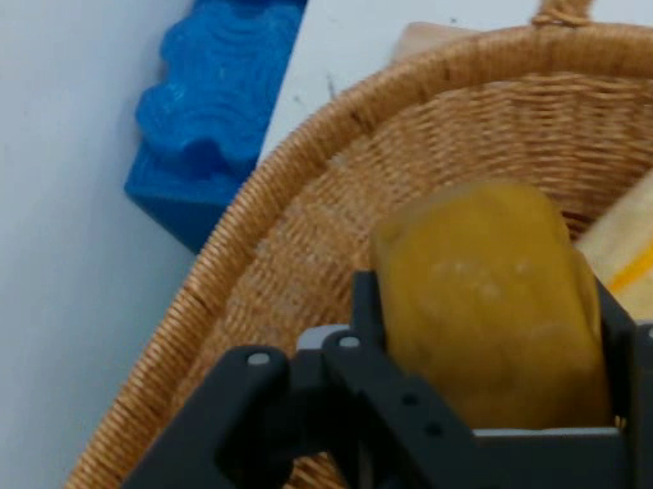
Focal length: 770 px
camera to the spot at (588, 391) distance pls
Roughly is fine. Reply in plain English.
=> Along the camera's viewing axis, the spot at (588, 391) is 0.15 m out.
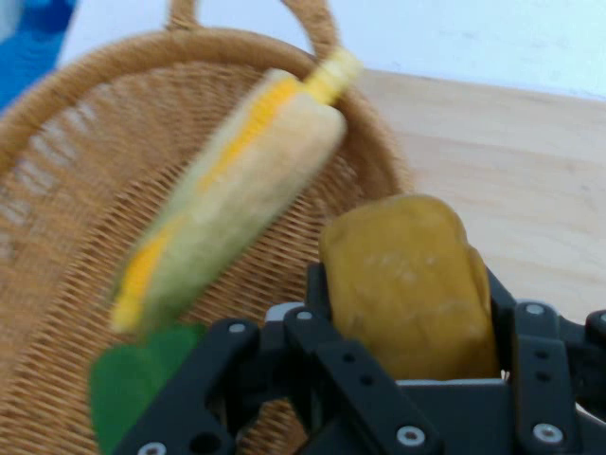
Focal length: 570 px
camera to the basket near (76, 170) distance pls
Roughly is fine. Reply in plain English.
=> Along the camera's viewing axis, the basket near (76, 170) is 0.37 m out.
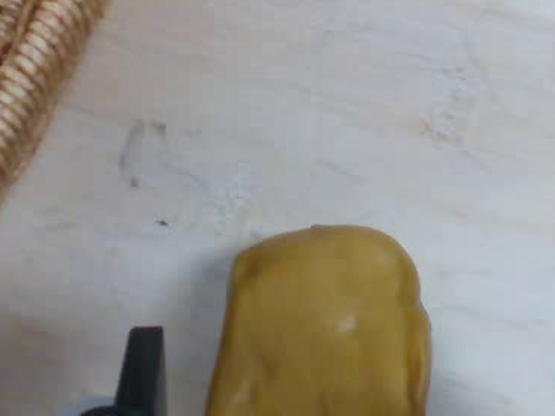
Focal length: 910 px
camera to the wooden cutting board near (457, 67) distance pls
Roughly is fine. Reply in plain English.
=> Along the camera's viewing axis, the wooden cutting board near (457, 67) is 0.28 m out.
